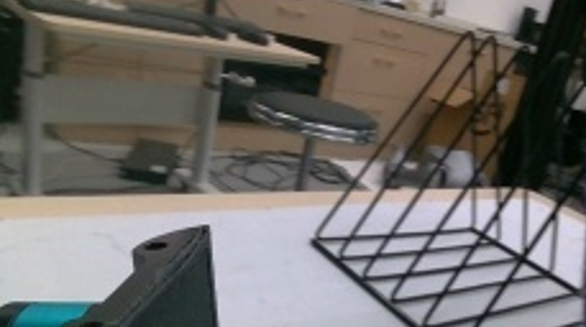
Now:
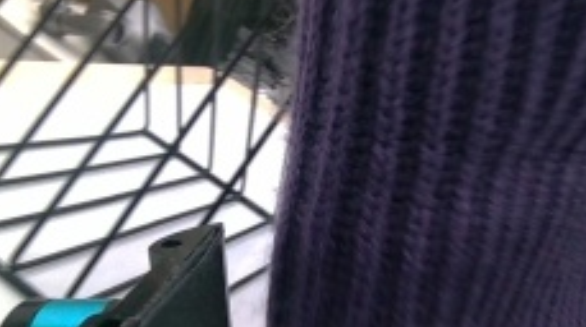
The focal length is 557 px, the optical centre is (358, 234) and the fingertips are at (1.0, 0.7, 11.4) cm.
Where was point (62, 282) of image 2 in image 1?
[420, 314]
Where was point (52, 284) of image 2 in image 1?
[415, 314]
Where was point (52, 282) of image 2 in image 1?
[415, 313]
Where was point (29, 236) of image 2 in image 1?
[398, 286]
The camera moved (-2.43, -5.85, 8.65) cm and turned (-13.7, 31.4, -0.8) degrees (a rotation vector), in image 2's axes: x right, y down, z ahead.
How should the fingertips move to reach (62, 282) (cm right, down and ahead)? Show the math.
Same point in image 1: (420, 314)
Lens distortion: small
Without the rotation = (420, 314) rotated by (13.7, -31.4, 0.8) degrees = (96, 176)
Parallax in y = 176 - 282 = -106 px
Pixels from centre = 176 - 234 = -58 px
Depth = (focal length * move down - pixels from centre * move ahead) / parallax = (557 * (-5.85) - (-58) * 8.65) / (-106) = (-3258.45 - (-501.7)) / (-106) = -2756.75 / (-106) = 26.0 cm
Right of the camera = (x - centre x) * depth / focal length = (62 - 358) * 26.0 / 557 = -13.8 cm
Down from the camera = (y - centre y) * depth / focal length = (282 - 234) * 26.0 / 557 = 2.2 cm
Offset = (right, down, depth) - fingertips = (-13.8, 2.2, 26.0) - (1.0, 0.7, 11.4) = (-14.8, 1.5, 14.6) cm
Would the fingertips close on that exact spot? no
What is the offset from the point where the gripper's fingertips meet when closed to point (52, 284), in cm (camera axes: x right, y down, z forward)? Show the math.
Same point in image 1: (415, 314)
Lens distortion: small
Without the rotation = (415, 314) rotated by (13.7, -31.4, 0.8) degrees = (90, 176)
Parallax in y = 176 - 284 = -108 px
Pixels from centre = 176 - 234 = -58 px
Depth = (focal length * move down - pixels from centre * move ahead) / parallax = (557 * (-5.85) - (-58) * 8.65) / (-108) = (-3258.45 - (-501.7)) / (-108) = -2756.75 / (-108) = 25.5 cm
Right of the camera = (x - centre x) * depth / focal length = (52 - 358) * 25.5 / 557 = -14.0 cm
Down from the camera = (y - centre y) * depth / focal length = (284 - 234) * 25.5 / 557 = 2.3 cm
Offset = (right, down, depth) - fingertips = (-14.0, 2.3, 25.5) - (1.0, 0.7, 11.4) = (-15.0, 1.6, 14.1) cm
Would the fingertips close on that exact spot? no
